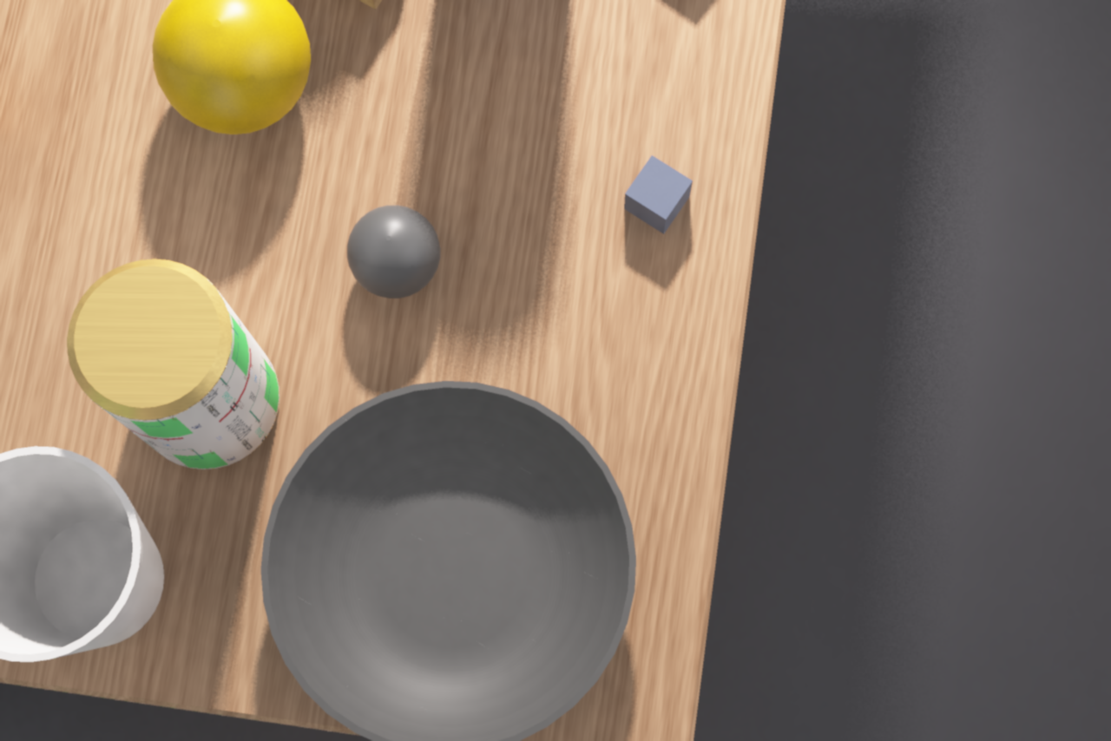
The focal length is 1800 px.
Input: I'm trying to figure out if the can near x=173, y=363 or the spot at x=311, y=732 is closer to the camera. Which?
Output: The can near x=173, y=363
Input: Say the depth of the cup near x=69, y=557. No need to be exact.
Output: Roughly 81 centimeters
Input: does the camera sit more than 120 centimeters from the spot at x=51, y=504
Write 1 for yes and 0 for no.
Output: 0
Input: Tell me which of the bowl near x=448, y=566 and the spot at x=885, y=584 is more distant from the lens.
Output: The spot at x=885, y=584
